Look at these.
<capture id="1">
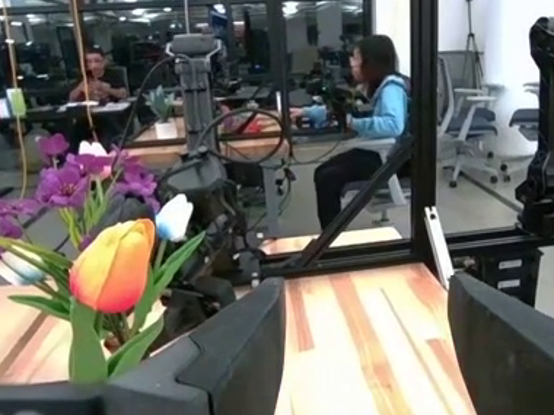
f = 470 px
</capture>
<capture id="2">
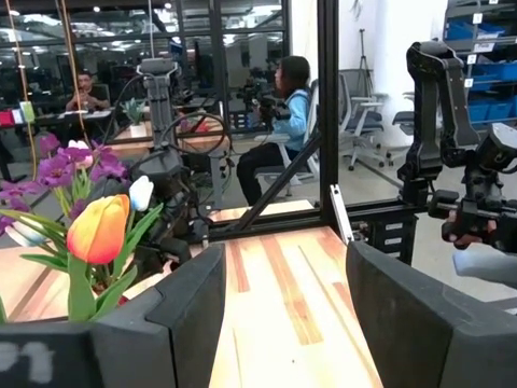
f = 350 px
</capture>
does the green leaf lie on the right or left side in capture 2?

Left.

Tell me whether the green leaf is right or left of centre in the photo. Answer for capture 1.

Left.

